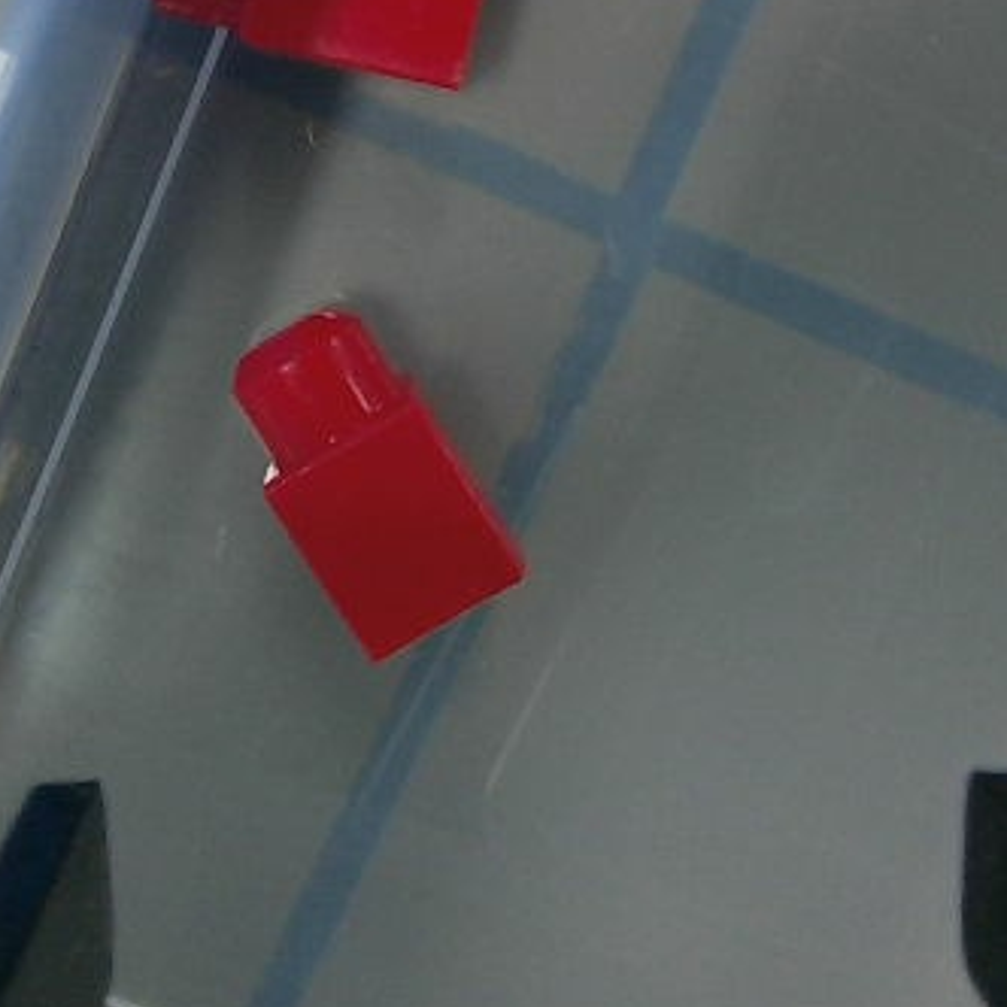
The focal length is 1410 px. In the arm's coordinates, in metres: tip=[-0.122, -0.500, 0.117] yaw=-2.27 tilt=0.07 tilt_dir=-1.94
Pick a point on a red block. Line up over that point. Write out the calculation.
Red block: at (371, 492)
Going straight down, the gripper lands at: (465, 597)
Error right in the picture ≈ -0.015 m
Error up in the picture ≈ 0.018 m
Picture right, in the arm's axes = (cos(yaw), sin(yaw)) = (cos(-2.27), sin(-2.27)) = (-0.644, -0.765)
Picture up, in the arm's axes = (-sin(yaw), cos(yaw)) = (0.765, -0.644)
Move = error right · picture right + error up · picture up = -0.015 · (-0.644, -0.765) + 0.018 · (0.765, -0.644) = (0.023, 0.000) m
Goal = tip + move = (-0.122, -0.500) + (0.023, 0.000) = (-0.099, -0.500) m
Length of the move = √(0.023² + 0.000²) = 0.023 m
Lined up before the move (within 0.02 m)? 0.023 ≥ 0.02, so no
